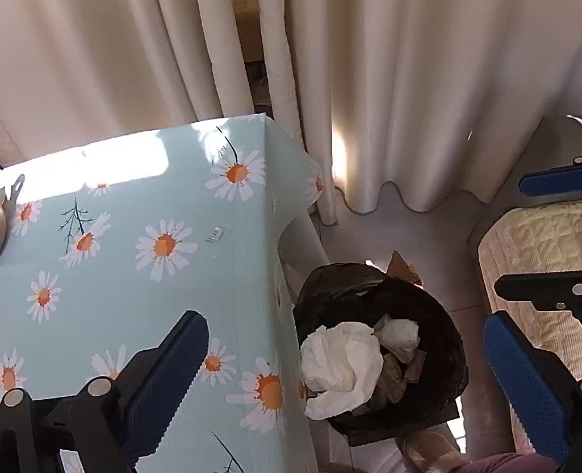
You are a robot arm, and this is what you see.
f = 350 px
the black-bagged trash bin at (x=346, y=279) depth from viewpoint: 56.6 centimetres.
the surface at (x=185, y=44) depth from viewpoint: 57.3 centimetres.
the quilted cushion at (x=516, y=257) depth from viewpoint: 65.6 centimetres.
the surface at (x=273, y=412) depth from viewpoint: 23.0 centimetres.
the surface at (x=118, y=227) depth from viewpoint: 32.2 centimetres.
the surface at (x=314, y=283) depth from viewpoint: 57.0 centimetres.
